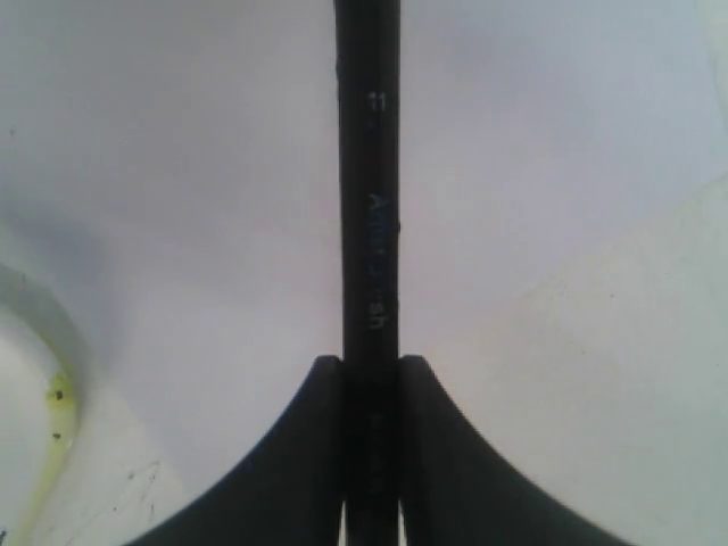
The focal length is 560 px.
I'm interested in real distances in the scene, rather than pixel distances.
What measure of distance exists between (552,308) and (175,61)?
136 millimetres

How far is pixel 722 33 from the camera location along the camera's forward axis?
0.634 ft

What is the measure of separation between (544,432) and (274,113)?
5.41 inches

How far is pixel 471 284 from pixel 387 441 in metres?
0.08

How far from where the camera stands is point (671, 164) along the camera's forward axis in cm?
19.3

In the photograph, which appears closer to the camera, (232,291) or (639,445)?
(232,291)

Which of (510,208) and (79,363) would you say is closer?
(79,363)

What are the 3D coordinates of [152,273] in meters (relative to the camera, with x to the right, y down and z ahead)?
(-0.054, 0.007, 0.145)

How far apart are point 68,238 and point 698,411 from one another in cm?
22.3

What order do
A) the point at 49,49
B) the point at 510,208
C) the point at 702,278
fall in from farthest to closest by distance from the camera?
the point at 702,278 > the point at 510,208 > the point at 49,49

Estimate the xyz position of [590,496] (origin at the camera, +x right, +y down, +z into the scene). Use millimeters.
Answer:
(82, 89, 203)

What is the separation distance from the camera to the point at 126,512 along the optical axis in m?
0.15

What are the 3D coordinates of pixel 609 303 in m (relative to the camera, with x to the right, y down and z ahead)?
(0.084, 0.019, 0.193)

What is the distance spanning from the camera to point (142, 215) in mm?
143

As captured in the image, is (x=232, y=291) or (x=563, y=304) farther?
(x=563, y=304)

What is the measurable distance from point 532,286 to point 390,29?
119mm

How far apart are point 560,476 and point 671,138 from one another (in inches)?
4.82

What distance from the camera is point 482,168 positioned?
17.1 cm

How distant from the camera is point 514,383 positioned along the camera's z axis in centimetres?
18.6

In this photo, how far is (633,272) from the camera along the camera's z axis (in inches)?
7.65

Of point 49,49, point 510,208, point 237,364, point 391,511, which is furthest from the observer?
point 510,208

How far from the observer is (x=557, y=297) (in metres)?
0.19

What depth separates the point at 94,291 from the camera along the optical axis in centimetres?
14.2
